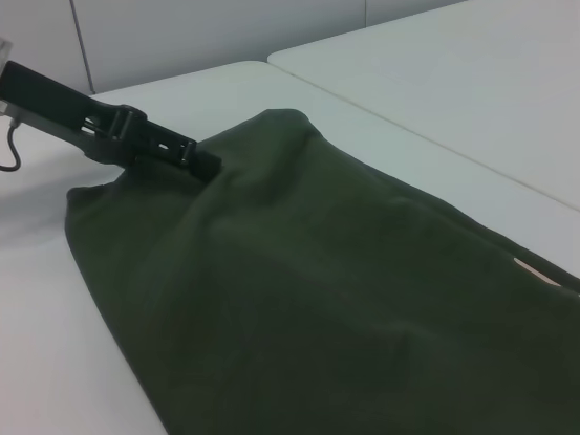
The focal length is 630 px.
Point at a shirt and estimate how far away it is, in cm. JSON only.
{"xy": [334, 279], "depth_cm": 37.7}
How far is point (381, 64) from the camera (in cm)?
72.8
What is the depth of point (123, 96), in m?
0.704
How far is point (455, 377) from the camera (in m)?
0.305
